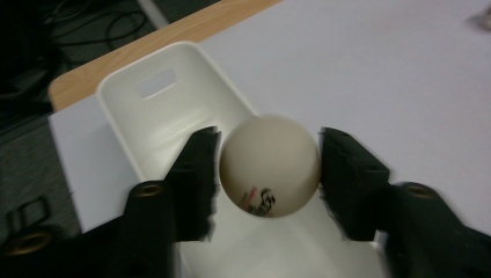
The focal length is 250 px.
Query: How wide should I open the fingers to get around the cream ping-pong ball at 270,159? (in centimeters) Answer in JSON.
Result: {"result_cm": 3.7}
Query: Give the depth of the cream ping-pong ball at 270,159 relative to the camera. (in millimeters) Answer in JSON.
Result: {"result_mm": 90}
